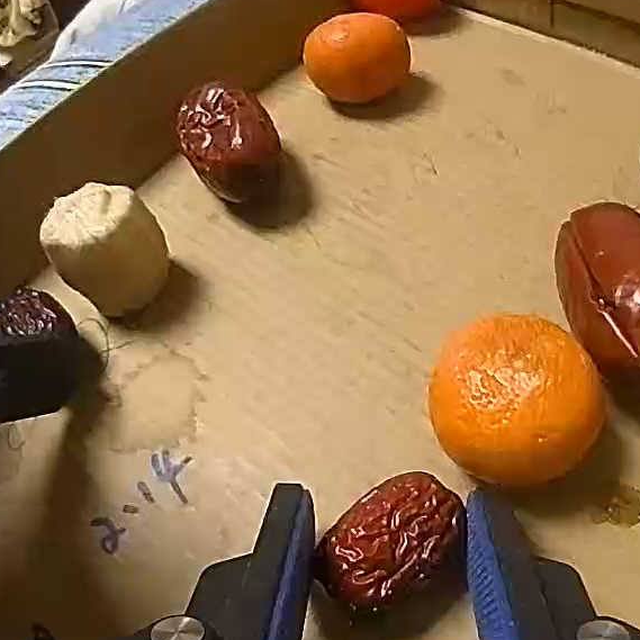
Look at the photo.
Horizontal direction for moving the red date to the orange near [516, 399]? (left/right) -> right
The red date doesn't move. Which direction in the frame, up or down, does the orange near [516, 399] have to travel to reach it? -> down
